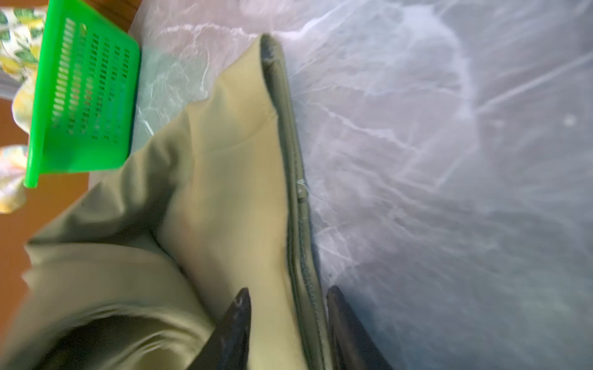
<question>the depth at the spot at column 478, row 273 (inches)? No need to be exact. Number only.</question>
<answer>3</answer>
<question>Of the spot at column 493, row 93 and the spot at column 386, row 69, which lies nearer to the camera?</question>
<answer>spot at column 493, row 93</answer>
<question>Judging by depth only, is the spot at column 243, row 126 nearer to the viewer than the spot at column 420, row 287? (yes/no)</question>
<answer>No.</answer>
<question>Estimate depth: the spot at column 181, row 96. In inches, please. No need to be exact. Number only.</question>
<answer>9</answer>
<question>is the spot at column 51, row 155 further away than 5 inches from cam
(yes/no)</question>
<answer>Yes.</answer>
